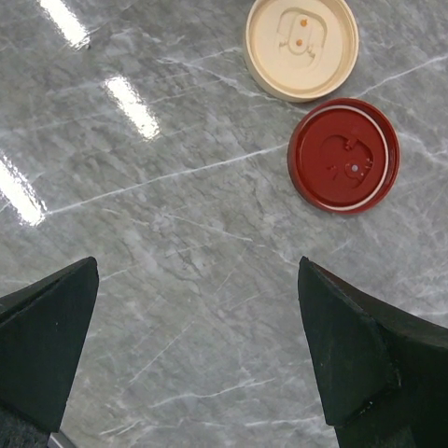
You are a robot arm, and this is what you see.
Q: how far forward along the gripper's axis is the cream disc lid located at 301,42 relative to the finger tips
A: 29.9cm
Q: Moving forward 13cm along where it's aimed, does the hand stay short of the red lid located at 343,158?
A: yes
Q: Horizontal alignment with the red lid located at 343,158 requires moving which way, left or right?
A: right
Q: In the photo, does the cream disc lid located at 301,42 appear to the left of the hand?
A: no
